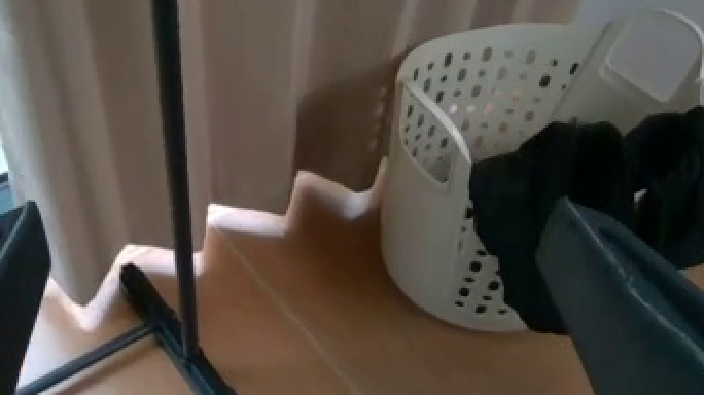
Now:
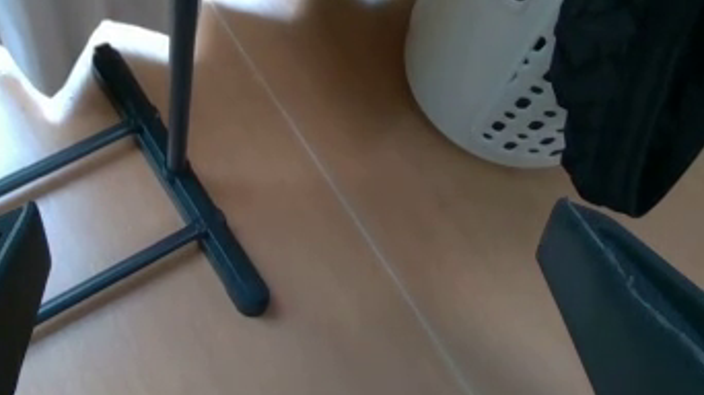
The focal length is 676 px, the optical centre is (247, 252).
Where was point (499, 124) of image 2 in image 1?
[464, 290]
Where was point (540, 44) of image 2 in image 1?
[469, 212]
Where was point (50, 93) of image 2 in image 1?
[83, 303]
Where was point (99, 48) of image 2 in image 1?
[125, 267]
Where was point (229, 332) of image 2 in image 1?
out of view
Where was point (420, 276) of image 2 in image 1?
out of view
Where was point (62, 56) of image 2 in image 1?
[93, 268]
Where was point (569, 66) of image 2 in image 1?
[487, 220]
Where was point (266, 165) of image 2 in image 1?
[271, 350]
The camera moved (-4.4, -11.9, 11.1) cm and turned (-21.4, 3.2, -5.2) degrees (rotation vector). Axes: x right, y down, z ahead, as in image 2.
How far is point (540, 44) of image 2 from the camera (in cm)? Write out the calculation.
In image 1: (469, 212)
Lens distortion: small
With the camera's turn undone = (469, 212) rotated by (21.4, -3.2, 5.2) degrees = (461, -35)
Disparity in x = 461 − 540 = -79 px
Pixels from centre = 461 − 247 = 214 px
Depth = (focal length × move right − pixels from centre × move ahead) / disparity = (676 × (-4.4) − 214 × 11.1) / (-79) = (-2974.4 − 2375.4) / (-79) = -5349.8 / (-79) = 67.7 cm
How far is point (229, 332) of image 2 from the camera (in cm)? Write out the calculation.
In image 1: out of view, so can't triangulate
Estimated depth ≈ 82.6 cm
